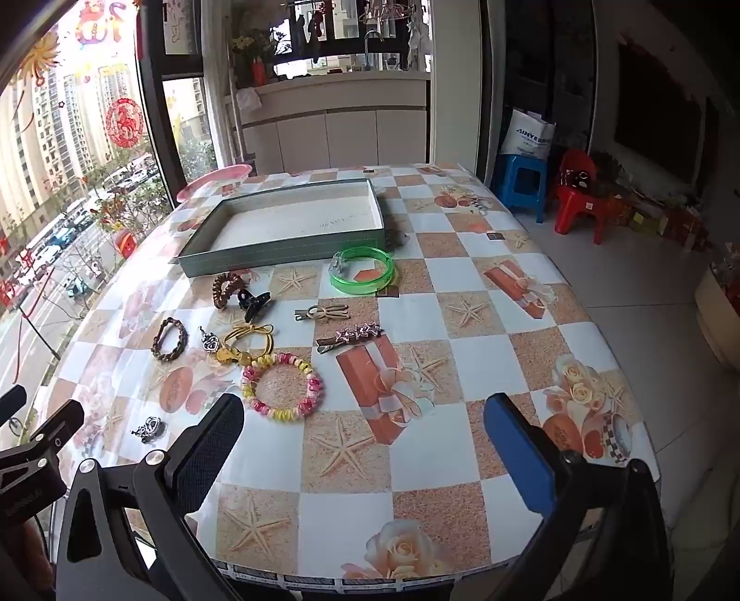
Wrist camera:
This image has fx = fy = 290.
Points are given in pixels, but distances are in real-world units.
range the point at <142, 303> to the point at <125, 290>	6.8 cm
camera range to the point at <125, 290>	33.7 cm
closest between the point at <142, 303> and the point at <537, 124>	the point at <142, 303>
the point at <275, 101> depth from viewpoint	120.8 cm
